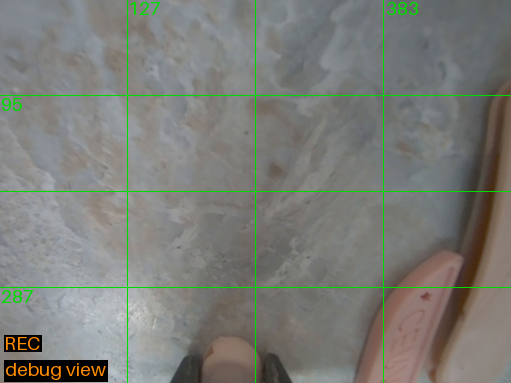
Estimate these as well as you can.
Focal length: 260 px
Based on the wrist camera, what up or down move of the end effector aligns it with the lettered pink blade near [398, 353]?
Up by 4 mm.
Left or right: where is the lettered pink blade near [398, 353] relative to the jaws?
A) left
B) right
B)
